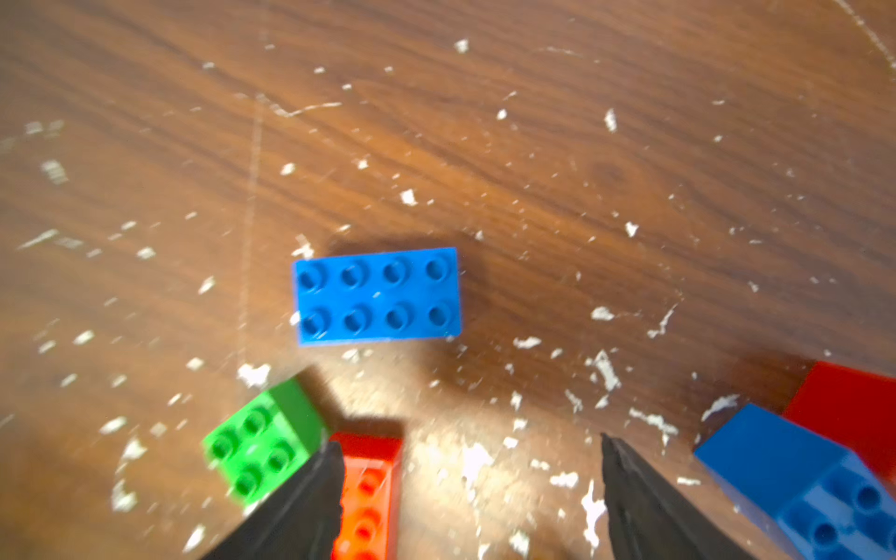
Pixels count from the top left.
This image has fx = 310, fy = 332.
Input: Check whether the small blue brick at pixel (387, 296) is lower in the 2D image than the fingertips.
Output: No.
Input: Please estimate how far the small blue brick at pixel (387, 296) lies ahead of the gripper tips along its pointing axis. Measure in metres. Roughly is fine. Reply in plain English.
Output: The along-axis distance from the fingertips to the small blue brick at pixel (387, 296) works out to 0.04 m.
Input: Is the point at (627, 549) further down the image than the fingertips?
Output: Yes.
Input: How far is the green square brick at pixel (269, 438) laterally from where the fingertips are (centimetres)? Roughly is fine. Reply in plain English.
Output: The off-center distance of the green square brick at pixel (269, 438) from the gripper centerline is 8 cm left.
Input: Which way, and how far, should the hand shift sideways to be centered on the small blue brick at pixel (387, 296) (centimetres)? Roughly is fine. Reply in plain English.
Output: Measured sideways from the fingers, the position of the small blue brick at pixel (387, 296) is 3 cm left.
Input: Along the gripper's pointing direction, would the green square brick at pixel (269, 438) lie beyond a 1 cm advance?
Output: yes
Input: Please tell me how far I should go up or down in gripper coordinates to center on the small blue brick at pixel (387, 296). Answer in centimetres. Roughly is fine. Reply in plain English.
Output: For the arm to point straight at the small blue brick at pixel (387, 296), its up/down shift in the gripper's own frame is 3 cm up.
